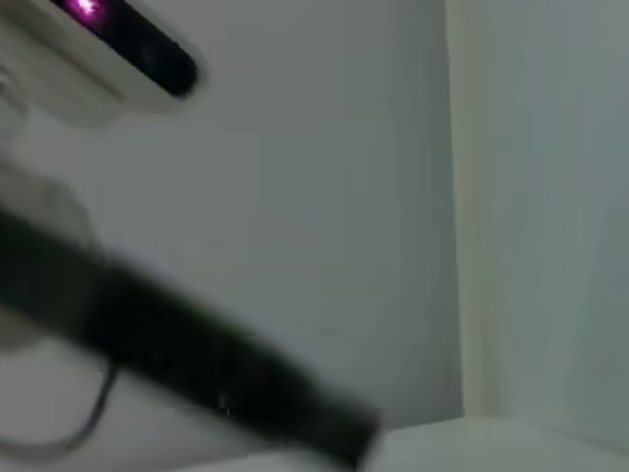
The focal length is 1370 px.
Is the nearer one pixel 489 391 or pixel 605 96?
pixel 605 96

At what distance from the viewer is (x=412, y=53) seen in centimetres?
90.9

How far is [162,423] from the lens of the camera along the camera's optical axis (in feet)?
2.832

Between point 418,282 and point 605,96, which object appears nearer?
point 605,96

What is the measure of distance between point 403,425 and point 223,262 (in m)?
0.178

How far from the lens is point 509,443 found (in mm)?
870

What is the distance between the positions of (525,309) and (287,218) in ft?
0.542

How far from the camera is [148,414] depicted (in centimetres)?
85.9

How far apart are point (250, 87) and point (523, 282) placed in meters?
0.213

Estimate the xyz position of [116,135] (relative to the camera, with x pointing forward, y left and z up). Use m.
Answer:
(0.827, 0.114, 0.058)

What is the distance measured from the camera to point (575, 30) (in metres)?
0.798

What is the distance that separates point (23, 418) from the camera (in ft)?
2.705

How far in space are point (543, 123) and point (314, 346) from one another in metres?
0.210

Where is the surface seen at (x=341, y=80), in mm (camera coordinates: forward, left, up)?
(888, -18, 99)

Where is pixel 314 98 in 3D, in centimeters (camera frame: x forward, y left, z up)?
(88.1, 0.0, 8.7)

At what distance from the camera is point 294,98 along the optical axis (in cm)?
87.5

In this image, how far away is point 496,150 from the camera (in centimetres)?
89.4

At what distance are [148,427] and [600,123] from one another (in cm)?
33.1

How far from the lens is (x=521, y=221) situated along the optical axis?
87.9 centimetres

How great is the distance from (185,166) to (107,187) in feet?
0.159
